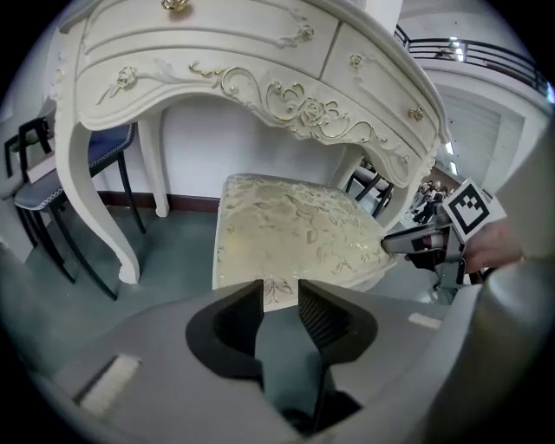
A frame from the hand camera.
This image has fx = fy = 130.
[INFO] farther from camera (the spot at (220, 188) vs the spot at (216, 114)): the spot at (220, 188)
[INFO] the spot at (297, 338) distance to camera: 38.6 centimetres
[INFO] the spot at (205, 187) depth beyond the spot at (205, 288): 18.2 centimetres
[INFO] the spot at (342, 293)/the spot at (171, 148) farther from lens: the spot at (171, 148)
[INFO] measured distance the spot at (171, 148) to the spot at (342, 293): 72.0 centimetres
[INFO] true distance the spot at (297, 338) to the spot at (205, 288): 39.4 centimetres
